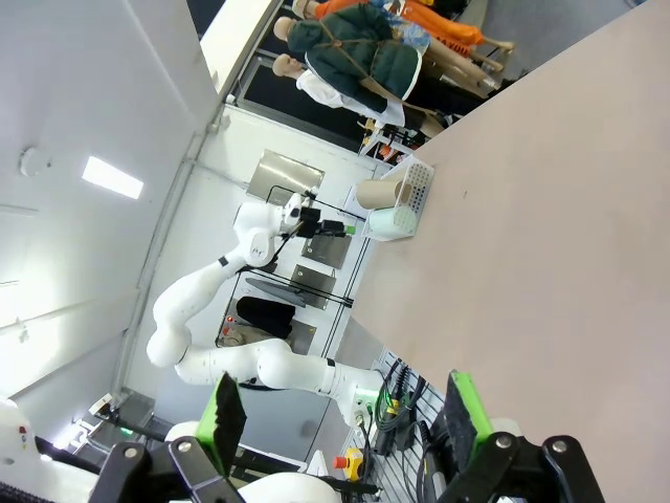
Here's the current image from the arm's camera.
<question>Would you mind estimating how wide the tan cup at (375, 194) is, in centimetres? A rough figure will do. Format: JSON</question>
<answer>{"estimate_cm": 7}</answer>
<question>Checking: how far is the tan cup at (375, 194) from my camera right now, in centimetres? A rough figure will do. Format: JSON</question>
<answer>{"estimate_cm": 99}</answer>
